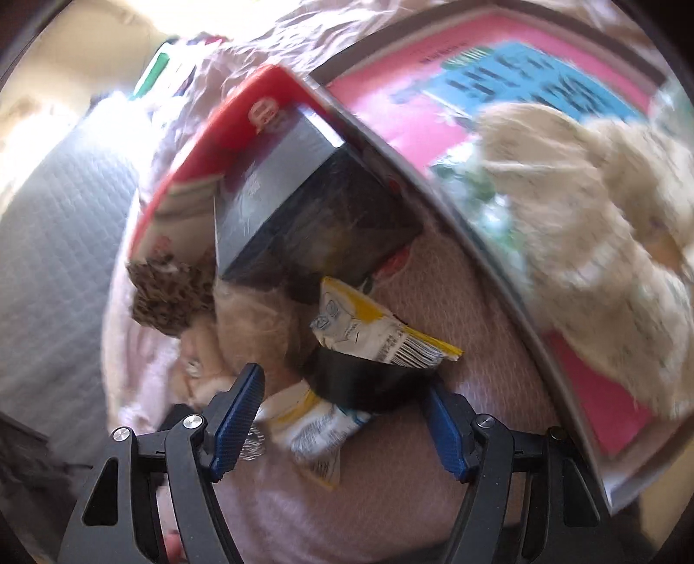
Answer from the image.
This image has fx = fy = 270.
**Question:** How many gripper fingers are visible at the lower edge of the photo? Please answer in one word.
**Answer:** Two

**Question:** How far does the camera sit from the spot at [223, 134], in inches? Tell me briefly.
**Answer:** Somewhere near 5 inches.

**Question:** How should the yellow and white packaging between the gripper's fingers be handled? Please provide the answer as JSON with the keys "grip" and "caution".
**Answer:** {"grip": "gentle and even", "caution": "avoid squeezing hard enough to crush or tear it"}

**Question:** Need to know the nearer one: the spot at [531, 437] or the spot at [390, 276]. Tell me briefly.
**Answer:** The spot at [531, 437] is closer to the camera.

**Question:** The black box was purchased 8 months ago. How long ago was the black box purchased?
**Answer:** The black box was purchased 8 months ago.

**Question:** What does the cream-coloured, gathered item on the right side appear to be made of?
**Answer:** Soft, crinkled fabric

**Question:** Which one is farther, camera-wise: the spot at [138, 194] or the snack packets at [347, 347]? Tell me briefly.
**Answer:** The farther one is the spot at [138, 194].

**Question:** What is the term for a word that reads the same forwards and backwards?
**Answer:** A word that reads the same forwards and backwards is called a palindrome.

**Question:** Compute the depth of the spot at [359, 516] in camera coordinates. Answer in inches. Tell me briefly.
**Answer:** Estimated at 4 inches.

